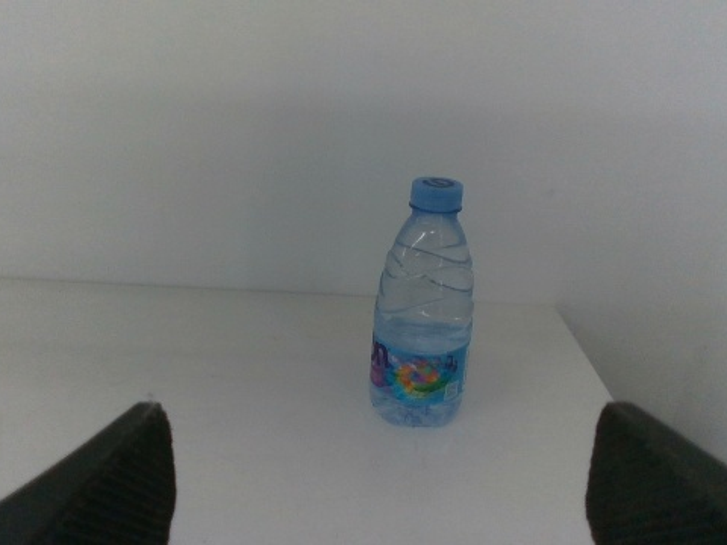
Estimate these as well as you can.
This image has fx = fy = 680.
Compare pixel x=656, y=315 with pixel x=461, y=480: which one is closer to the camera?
pixel x=461, y=480

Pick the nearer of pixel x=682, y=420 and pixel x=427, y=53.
pixel x=427, y=53

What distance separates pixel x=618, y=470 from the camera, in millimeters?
roughly 108 mm

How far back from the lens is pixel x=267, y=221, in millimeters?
roughly 634 mm

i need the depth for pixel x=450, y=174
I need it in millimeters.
roughly 622 mm

